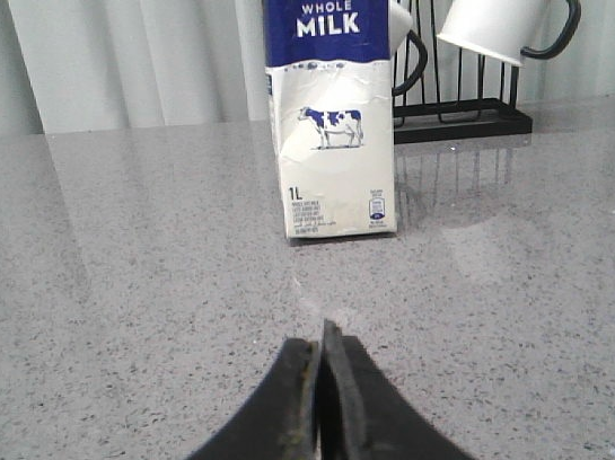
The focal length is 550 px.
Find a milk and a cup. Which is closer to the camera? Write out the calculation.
Milk: pixel (326, 47), depth ≈ 32.2 cm
Cup: pixel (497, 28), depth ≈ 51.1 cm
Comparison: 32.2 < 51.1
Closer to the camera: milk
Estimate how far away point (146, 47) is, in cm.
72.2
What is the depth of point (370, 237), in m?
0.376
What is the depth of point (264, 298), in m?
0.312
